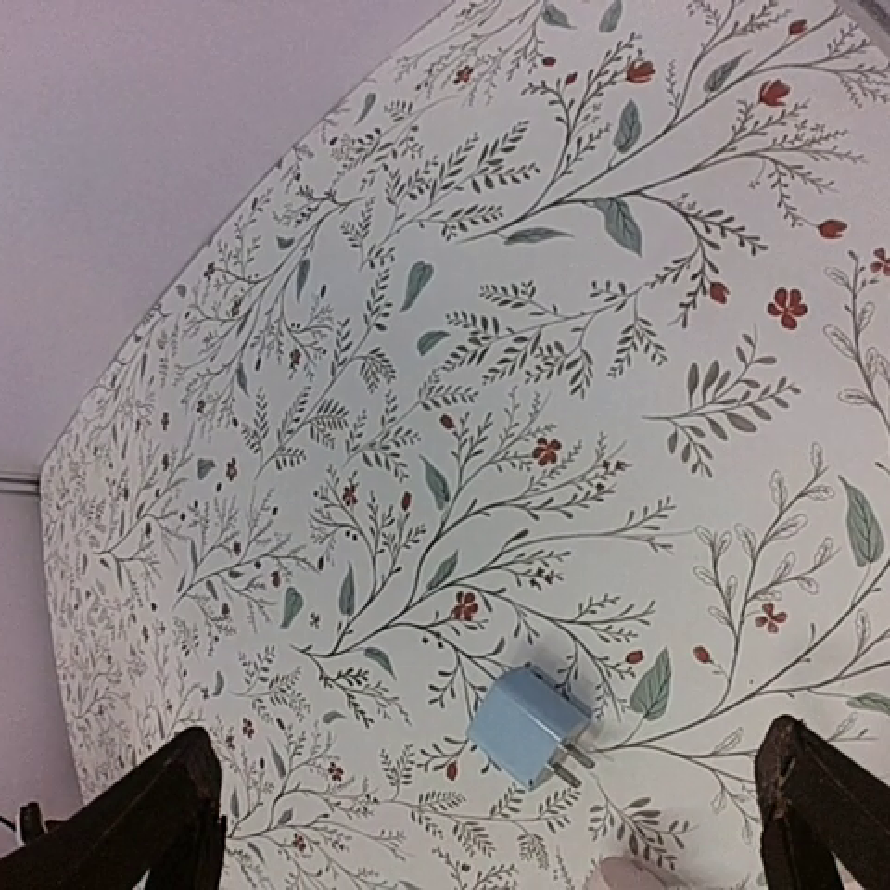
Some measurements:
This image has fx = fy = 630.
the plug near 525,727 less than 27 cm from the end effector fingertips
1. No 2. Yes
2.
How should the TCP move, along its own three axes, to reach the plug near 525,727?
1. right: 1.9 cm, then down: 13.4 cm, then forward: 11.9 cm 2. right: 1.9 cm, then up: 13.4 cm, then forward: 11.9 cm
1.
